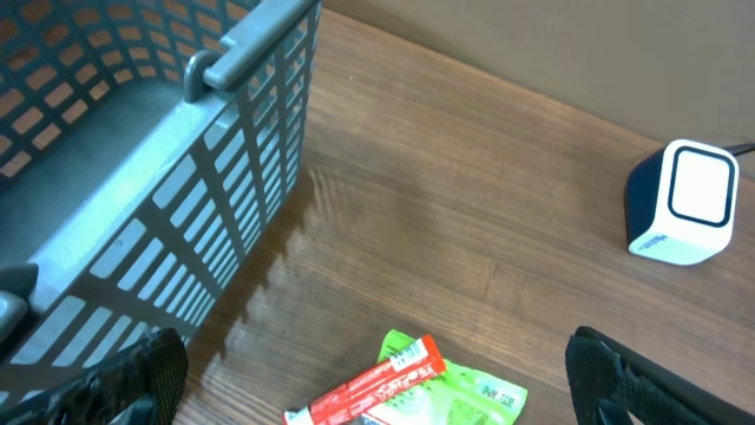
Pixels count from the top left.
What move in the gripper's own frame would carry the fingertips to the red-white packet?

3.3 cm to the right; 19.6 cm down; 17.3 cm forward

